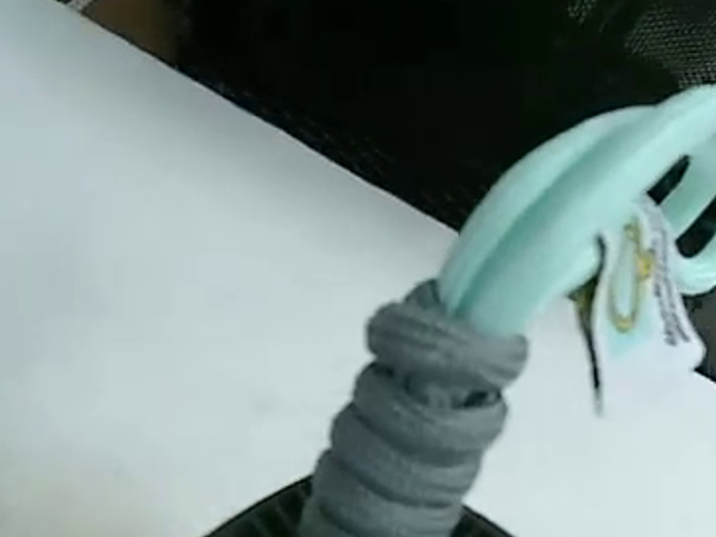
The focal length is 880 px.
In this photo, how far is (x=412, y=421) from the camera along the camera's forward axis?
110 mm

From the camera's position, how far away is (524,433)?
1.375 ft

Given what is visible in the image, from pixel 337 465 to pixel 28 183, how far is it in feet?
1.14

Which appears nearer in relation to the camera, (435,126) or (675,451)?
(675,451)

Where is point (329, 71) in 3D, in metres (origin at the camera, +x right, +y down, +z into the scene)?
(-0.020, -0.142, 0.663)

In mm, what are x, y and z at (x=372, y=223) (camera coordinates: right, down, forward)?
(8, -24, 477)

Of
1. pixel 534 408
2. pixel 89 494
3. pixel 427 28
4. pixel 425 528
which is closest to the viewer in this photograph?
pixel 425 528

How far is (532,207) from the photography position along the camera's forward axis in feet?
0.37

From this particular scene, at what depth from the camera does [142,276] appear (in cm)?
41.0

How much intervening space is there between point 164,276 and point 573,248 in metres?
0.33

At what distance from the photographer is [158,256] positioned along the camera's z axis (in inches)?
16.52

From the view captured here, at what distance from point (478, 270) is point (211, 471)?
0.27m

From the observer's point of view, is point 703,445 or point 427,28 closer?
point 703,445

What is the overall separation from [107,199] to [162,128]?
0.06 meters

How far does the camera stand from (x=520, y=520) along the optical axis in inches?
15.25

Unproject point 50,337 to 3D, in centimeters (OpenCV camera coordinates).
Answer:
(-12.7, 2.9, 37.6)

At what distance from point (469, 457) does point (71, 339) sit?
29.8 cm

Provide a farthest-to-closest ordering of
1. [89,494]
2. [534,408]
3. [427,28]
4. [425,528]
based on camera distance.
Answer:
1. [427,28]
2. [534,408]
3. [89,494]
4. [425,528]

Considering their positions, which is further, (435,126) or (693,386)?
(435,126)

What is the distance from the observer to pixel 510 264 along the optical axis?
11.1 centimetres

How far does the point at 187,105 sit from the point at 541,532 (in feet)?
0.94

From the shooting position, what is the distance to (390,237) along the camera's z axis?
1.559 feet

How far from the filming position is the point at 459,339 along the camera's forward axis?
11.0 cm
